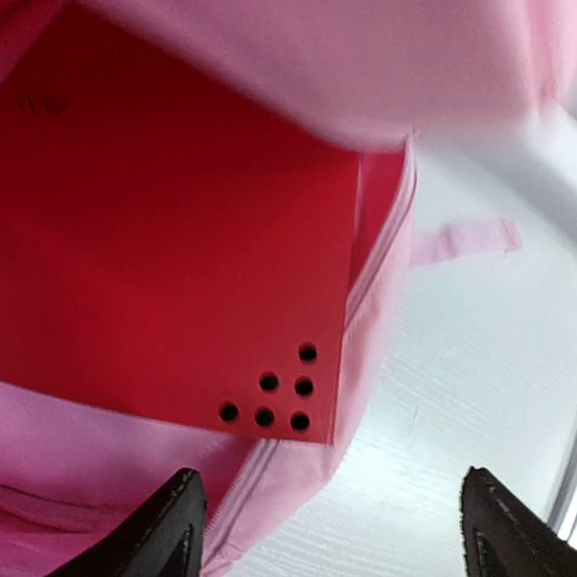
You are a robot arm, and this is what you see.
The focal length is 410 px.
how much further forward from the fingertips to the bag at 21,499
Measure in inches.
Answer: ~0.8 in
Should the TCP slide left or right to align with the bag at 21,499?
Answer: Left
